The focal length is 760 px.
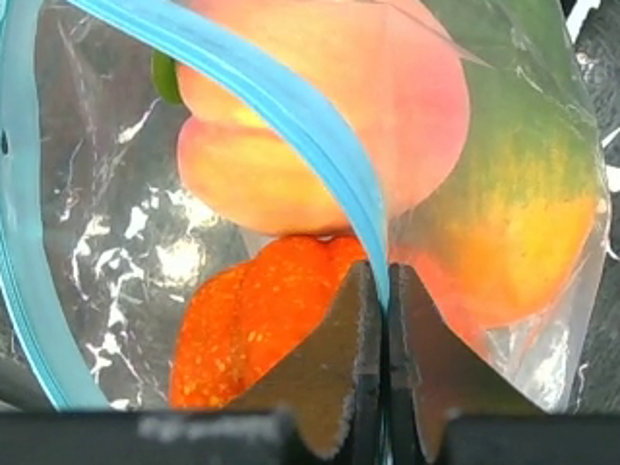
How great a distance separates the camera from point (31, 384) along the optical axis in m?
0.363

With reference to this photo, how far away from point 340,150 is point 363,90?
43 millimetres

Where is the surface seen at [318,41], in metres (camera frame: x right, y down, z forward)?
(0.002, -0.040, 0.158)

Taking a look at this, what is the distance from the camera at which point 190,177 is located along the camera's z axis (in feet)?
0.575

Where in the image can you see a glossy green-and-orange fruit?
[522, 194]

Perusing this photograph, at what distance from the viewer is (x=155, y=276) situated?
0.326 metres

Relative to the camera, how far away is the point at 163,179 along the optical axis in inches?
12.23

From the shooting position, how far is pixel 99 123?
0.308m

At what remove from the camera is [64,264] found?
336mm

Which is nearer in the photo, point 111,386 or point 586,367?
point 586,367

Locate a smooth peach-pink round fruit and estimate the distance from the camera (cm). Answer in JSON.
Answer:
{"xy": [328, 68], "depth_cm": 15.8}

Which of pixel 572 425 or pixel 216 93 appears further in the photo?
pixel 216 93

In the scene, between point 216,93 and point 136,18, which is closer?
point 136,18

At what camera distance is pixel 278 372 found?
0.304ft

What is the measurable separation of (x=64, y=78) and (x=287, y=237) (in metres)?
0.158

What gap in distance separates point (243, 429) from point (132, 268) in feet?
0.988

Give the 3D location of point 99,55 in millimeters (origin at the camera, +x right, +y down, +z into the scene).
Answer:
(-80, -68, 296)

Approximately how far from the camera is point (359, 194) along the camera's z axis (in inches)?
4.88

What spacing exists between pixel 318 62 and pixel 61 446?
0.426 ft

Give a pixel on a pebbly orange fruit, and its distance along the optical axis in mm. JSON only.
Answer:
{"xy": [260, 320], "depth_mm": 177}
